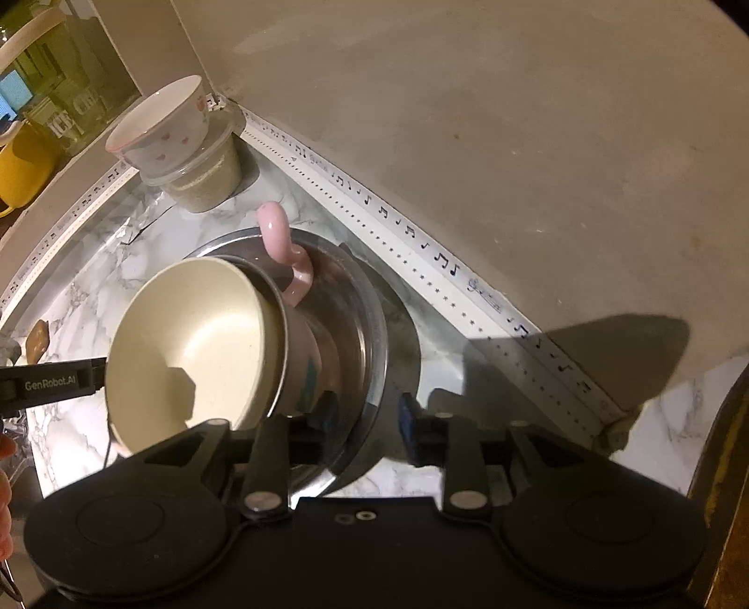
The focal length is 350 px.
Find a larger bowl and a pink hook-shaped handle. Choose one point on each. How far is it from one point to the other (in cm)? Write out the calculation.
Larger bowl: at (162, 132), depth: about 22.0 cm
Pink hook-shaped handle: at (274, 223), depth: about 15.6 cm
Difference in the image plane: about 16.4 cm
Depth difference = 22.0 - 15.6 = 6.4 cm
Distance = sqrt(difference in the image plane^2 + depth difference^2) = sqrt(16.4^2 + 6.4^2) = 17.6 cm
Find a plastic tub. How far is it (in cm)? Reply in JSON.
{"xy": [209, 176], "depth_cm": 29.0}
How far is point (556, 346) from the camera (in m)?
0.14
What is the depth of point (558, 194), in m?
0.09
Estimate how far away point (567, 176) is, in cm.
8.1
